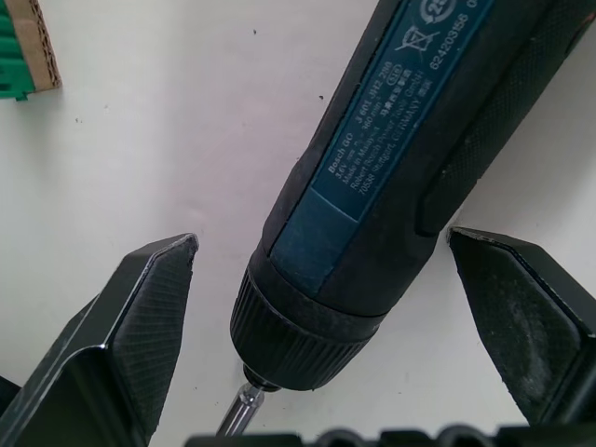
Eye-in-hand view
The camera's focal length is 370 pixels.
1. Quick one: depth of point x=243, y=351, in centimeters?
9.8 cm
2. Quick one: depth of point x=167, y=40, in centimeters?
10.8 cm
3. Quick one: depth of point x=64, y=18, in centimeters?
11.9 cm
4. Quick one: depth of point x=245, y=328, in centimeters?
9.5 cm
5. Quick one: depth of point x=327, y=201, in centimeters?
7.7 cm
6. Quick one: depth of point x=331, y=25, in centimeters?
9.1 cm
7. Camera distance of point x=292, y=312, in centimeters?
8.6 cm
